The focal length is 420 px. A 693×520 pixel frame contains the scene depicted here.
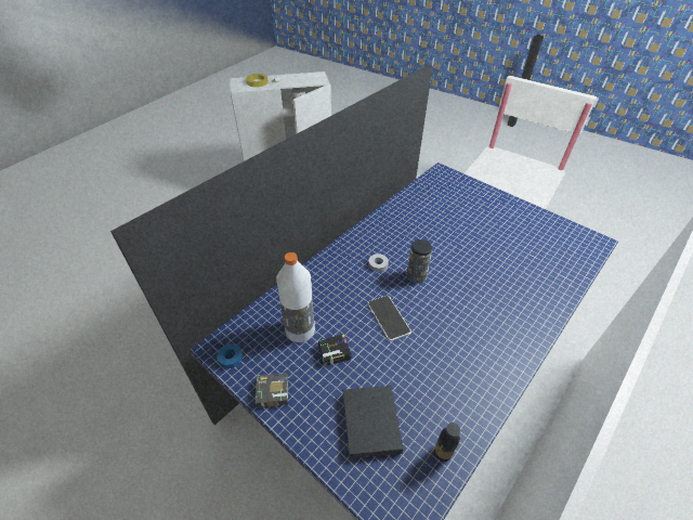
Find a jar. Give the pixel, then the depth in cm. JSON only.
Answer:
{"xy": [419, 261], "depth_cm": 130.8}

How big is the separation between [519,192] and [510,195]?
0.406 m

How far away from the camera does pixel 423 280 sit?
4.524 feet

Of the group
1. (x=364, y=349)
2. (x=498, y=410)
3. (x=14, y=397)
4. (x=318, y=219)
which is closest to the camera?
(x=498, y=410)

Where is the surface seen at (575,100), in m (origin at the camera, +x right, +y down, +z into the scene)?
(1.081, -0.754, 1.989)

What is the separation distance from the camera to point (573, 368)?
1.917 m

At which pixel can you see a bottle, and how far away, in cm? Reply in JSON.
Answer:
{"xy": [447, 442], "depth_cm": 93.1}

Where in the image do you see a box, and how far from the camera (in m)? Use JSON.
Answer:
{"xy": [272, 390], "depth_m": 1.095}

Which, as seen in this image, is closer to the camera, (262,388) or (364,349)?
(262,388)

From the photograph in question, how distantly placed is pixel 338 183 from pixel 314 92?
2.687 ft

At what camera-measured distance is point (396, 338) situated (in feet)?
4.045

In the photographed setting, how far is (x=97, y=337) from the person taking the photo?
202.1 centimetres

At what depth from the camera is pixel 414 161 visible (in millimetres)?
1946

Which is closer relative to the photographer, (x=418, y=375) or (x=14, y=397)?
(x=418, y=375)

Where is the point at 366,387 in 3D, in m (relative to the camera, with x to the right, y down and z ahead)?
(0.054, 0.341, 1.131)

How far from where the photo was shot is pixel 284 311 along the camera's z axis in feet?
3.751

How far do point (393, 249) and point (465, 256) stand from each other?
9.85 inches

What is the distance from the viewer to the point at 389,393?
1.087m

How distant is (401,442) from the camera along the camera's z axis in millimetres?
1001

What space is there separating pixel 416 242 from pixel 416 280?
0.435ft
